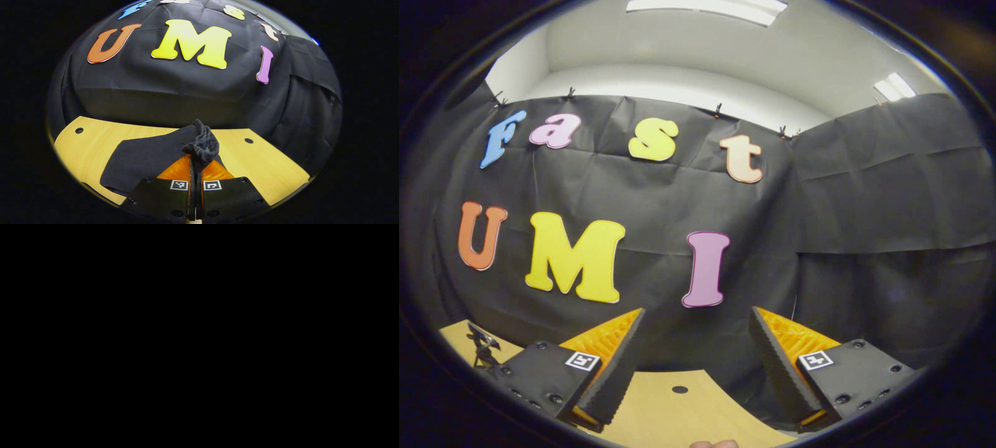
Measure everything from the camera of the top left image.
how far behind point (x=255, y=146), depth-wise, is point (x=242, y=108)?
(1) 12.3 cm (2) 53.0 cm (3) 5.9 cm (4) 25.5 cm
Answer: 1
What distance is there between the wooden table located at (x=267, y=165) and point (x=177, y=47)?
(1) 22.2 cm (2) 68.8 cm (3) 121.0 cm (4) 39.1 cm
Answer: 2
What's the z-distance of point (x=193, y=62) from the camera?
(1) 36.8 cm (2) 86.6 cm (3) 132.9 cm (4) 56.5 cm
Answer: 1
Which one is deeper in the image, the wooden table located at (x=267, y=165) or point (x=254, y=54)?
(1) point (x=254, y=54) (2) the wooden table located at (x=267, y=165)
Answer: 1
Would you say point (x=177, y=47) lies more than 13 cm from where the camera is?
(1) Yes (2) No
Answer: 1
how far is point (x=139, y=131) from point (x=255, y=146) in real life
(1) 26.3 cm (2) 38.5 cm (3) 56.1 cm
Answer: 3
